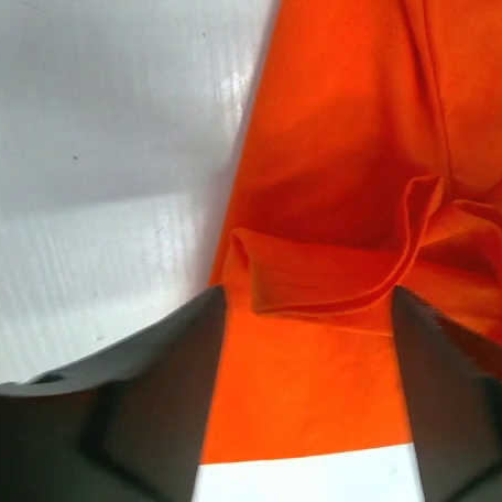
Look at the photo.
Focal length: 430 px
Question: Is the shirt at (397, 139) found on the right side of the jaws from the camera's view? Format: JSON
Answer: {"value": true}

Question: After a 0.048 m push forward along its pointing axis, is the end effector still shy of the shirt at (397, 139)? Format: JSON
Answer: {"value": true}

